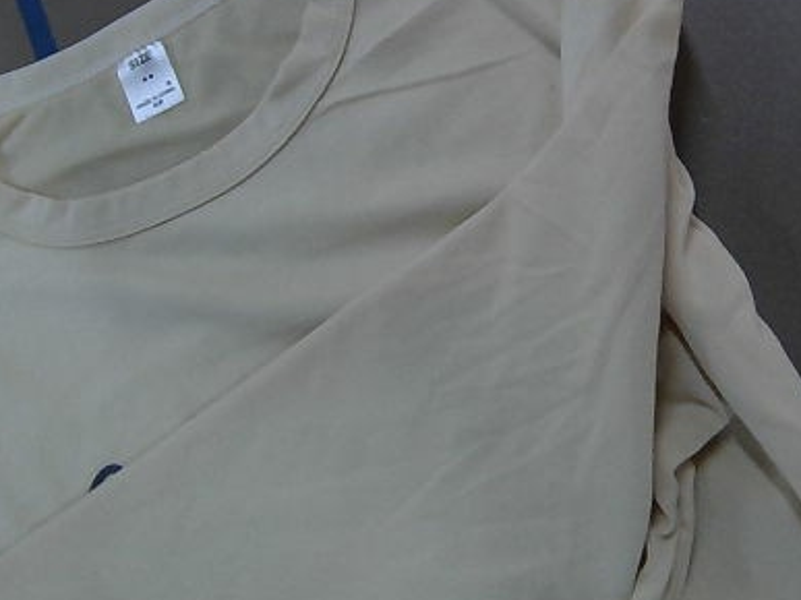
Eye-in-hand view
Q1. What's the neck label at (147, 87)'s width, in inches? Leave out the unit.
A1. 0.9

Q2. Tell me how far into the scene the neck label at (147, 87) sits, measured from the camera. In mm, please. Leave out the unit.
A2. 352

